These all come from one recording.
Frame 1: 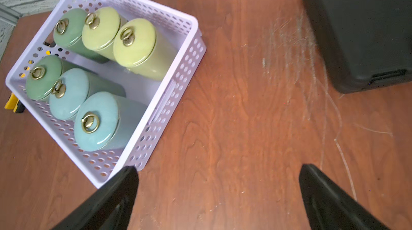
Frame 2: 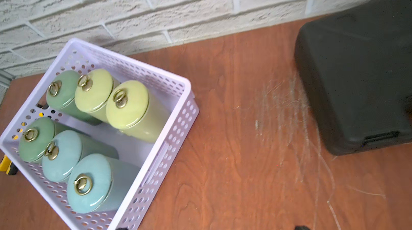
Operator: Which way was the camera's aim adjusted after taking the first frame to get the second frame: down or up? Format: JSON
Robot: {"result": "up"}
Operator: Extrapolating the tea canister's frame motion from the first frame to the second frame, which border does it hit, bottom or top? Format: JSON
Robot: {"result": "bottom"}
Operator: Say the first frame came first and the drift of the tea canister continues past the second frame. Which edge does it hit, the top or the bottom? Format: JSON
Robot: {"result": "the bottom"}
